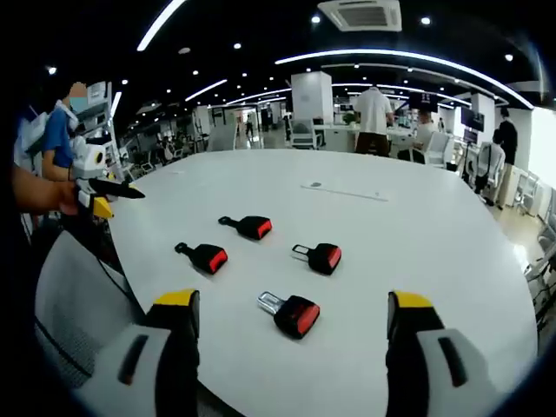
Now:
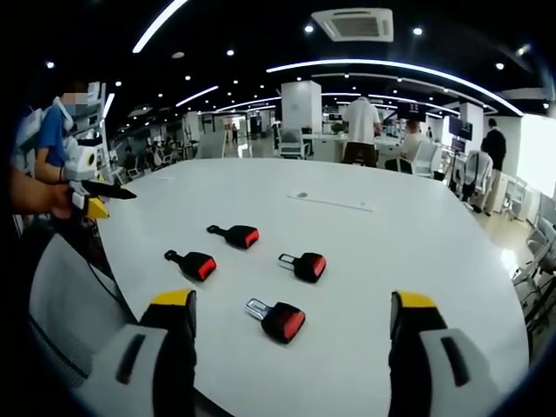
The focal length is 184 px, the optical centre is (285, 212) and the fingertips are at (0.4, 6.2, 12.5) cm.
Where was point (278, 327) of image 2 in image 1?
[291, 322]
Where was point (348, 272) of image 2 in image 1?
[364, 263]
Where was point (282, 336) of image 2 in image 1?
[296, 331]
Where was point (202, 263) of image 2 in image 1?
[213, 255]
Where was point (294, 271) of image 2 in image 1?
[309, 262]
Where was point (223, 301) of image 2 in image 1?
[235, 295]
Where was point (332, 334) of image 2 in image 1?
[347, 328]
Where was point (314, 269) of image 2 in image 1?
[330, 261]
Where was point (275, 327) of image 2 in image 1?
[288, 322]
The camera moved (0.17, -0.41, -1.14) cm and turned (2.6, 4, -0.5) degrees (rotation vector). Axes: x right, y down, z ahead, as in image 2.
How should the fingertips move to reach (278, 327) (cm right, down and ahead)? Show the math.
Match in image 1: (291, 322)
Lens distortion: too large to triangulate
Estimated depth ≈ 20.2 cm
Right of the camera ≈ -0.9 cm
Down from the camera ≈ 14.8 cm
Offset = (right, down, depth) − fingertips = (-0.9, 14.8, 20.2) − (0.4, 6.2, 12.5) = (-1.3, 8.6, 7.7) cm
Would the fingertips close on that exact spot? no
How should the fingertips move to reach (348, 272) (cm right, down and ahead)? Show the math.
Match in image 1: (364, 263)
Lens distortion: small
Corrected for the turn = (364, 263) rotated by (-2.6, -4, 0.5) degrees = (350, 271)
Disparity in x = 350 − 348 = 2 px, too small to triangulate
Estimated depth ≈ 31.5 cm
Right of the camera ≈ 11.8 cm
Down from the camera ≈ 11.2 cm
Offset = (right, down, depth) − fingertips = (11.8, 11.2, 31.5) − (0.4, 6.2, 12.5) = (11.4, 5.0, 19.0) cm
Would the fingertips close on that exact spot? no
